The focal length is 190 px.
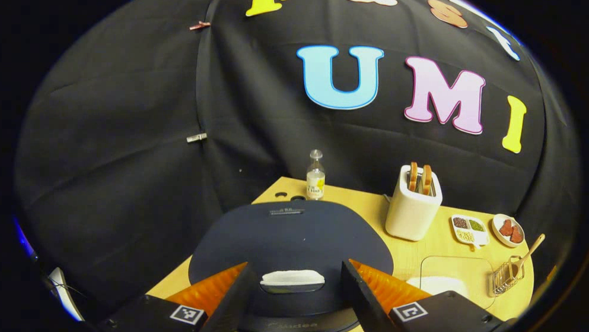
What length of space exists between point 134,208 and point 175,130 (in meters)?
0.414

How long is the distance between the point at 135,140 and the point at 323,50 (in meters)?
0.816

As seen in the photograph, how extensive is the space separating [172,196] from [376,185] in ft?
2.928

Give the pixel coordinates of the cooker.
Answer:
(289, 253)

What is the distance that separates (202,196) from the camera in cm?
88.3

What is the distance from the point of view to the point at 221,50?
2.351 ft

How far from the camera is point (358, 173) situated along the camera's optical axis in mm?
748

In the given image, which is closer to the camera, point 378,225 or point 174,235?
point 378,225

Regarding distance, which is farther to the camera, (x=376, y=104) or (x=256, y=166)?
(x=256, y=166)

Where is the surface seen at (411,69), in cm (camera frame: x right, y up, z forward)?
(42.7, 42.4, 51.6)

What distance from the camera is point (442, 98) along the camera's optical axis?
50.8cm

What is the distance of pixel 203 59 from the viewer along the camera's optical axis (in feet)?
2.378

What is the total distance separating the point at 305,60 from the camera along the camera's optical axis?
656mm

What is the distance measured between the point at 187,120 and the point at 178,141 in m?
0.122

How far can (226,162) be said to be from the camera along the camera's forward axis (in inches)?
35.93

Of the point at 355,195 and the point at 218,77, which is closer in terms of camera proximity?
the point at 355,195

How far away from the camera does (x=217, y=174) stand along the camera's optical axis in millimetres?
920

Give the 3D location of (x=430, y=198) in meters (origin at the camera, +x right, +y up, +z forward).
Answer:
(0.344, -0.081, 0.384)
